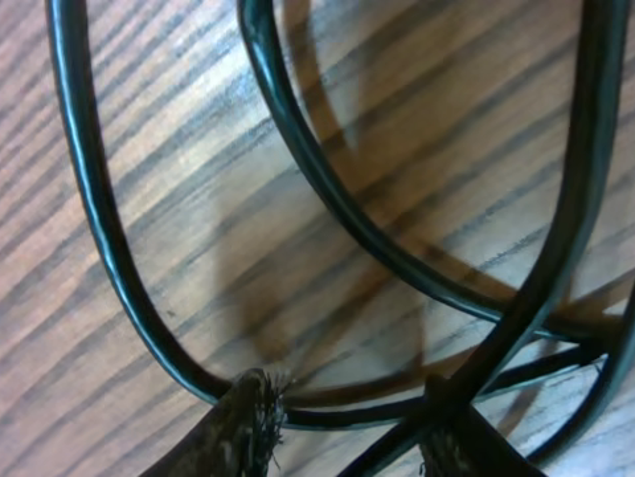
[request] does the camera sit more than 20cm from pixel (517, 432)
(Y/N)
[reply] N
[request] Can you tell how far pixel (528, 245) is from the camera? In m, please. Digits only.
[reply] 0.089
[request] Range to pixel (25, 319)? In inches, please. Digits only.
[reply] 4.5
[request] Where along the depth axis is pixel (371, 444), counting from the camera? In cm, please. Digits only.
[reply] 11.5
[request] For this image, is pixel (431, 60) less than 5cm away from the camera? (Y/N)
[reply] N
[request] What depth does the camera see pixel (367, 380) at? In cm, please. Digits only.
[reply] 10.8
